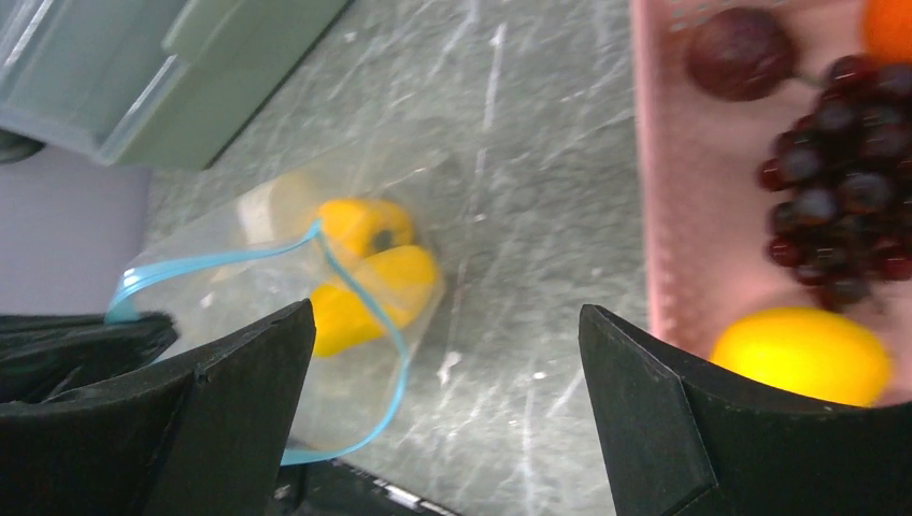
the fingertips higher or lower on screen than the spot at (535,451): higher
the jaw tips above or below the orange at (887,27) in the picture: below
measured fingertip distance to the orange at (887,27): 0.292 metres
